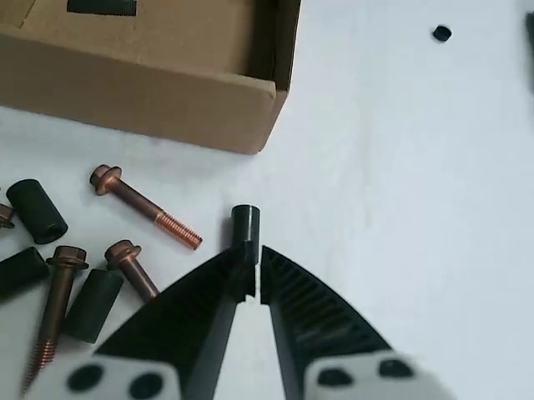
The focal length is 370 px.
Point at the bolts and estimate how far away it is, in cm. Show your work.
Position in the image: (147, 207)
Opposite edges: (94, 172), (194, 231)
Apparent size = √((194 - 94)² + (231 - 172)²) = 116 px
Actual size ≈ 6.7 cm
Depth = focal length · actual size / apparent size = 370 · 6.7 / 116 = 21.4 cm
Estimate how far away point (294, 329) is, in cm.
9.3
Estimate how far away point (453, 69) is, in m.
0.35
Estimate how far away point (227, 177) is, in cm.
25.4
